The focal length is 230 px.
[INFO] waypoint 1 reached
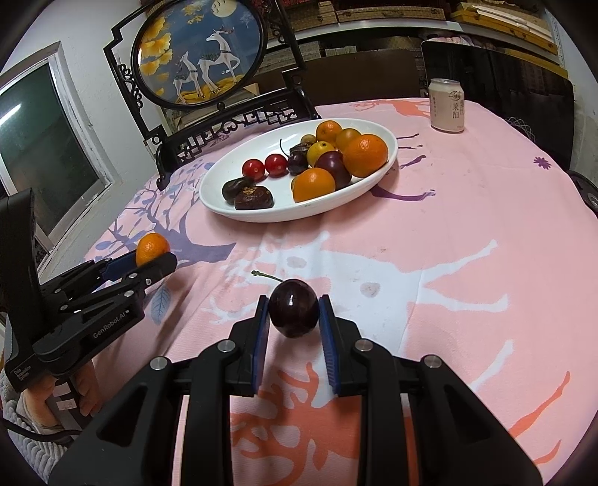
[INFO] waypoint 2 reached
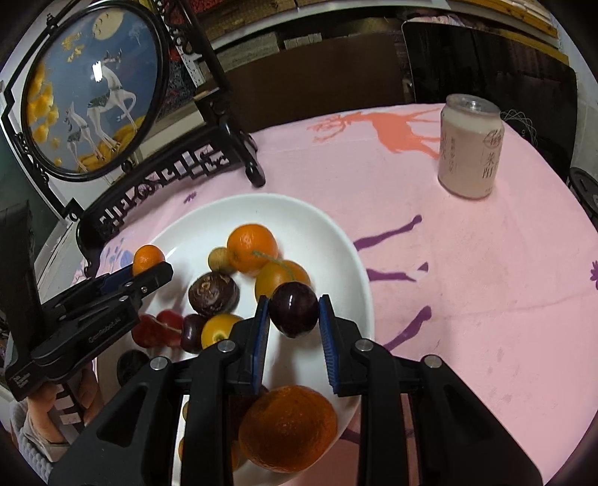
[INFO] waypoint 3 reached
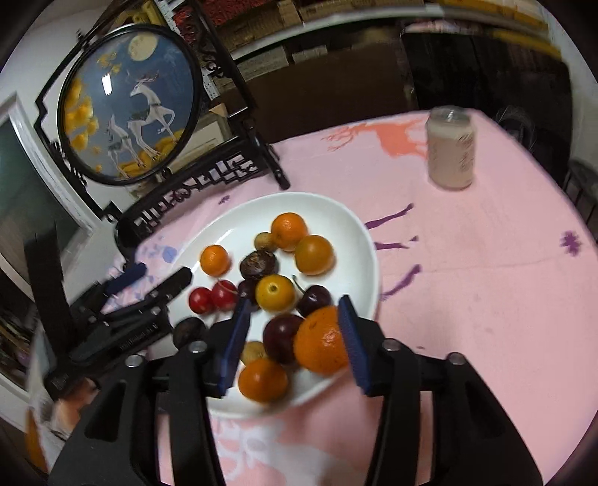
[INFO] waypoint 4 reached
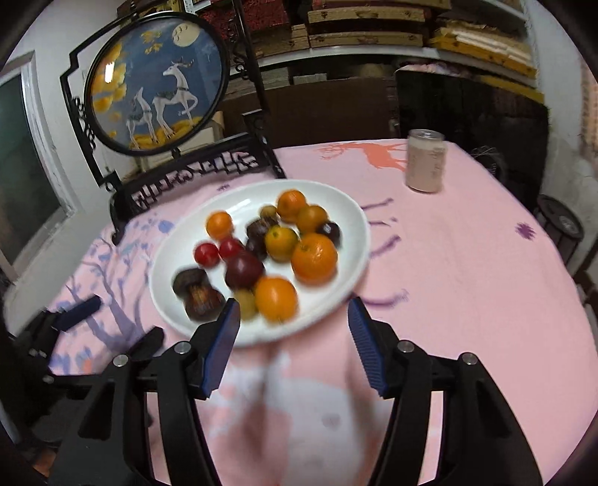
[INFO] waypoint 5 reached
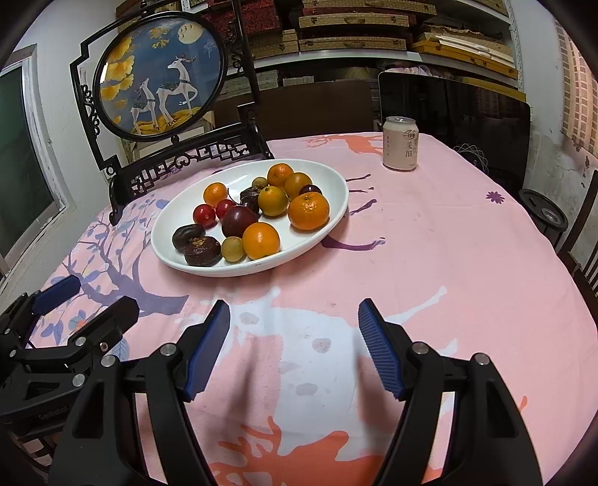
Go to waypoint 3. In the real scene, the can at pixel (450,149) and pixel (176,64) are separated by 41cm, point to point.
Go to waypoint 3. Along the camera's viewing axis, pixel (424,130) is 34cm out.
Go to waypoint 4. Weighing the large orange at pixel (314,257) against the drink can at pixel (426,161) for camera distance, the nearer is the large orange.
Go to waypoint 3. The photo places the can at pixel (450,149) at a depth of 19cm.
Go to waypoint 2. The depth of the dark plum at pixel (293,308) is 11cm.
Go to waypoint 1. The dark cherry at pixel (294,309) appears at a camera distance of 11cm.
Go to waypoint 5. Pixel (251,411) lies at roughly 12cm from the camera.
